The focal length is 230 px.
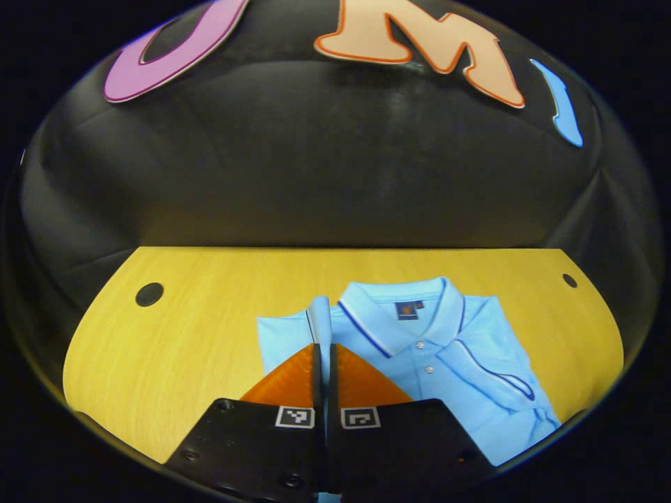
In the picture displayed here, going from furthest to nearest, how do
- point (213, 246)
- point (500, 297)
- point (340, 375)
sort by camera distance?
point (213, 246) > point (500, 297) > point (340, 375)

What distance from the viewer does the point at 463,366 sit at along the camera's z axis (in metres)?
0.17

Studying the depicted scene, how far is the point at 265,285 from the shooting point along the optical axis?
0.28 m

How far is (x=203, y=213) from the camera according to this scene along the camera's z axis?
0.920ft

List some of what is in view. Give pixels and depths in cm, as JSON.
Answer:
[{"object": "yellow table", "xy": [196, 335], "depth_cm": 19.9}, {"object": "light blue polo shirt", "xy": [434, 349], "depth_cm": 19.2}]

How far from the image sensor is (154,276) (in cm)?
26.8

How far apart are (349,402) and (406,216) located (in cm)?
28.6

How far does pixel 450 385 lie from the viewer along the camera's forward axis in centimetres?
15.6

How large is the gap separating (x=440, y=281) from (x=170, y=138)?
414 millimetres

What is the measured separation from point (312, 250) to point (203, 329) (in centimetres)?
20.4

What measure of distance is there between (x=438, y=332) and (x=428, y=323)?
19mm

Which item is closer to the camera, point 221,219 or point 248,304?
point 248,304

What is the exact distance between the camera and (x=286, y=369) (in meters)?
0.10

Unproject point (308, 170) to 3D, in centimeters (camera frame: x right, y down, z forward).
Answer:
(-3.2, -11.1, 25.3)

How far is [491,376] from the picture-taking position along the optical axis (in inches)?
5.89

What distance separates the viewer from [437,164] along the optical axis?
251mm

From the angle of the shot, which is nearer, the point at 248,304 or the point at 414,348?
the point at 414,348

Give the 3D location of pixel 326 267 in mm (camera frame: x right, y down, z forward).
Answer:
(-12, 26, 311)
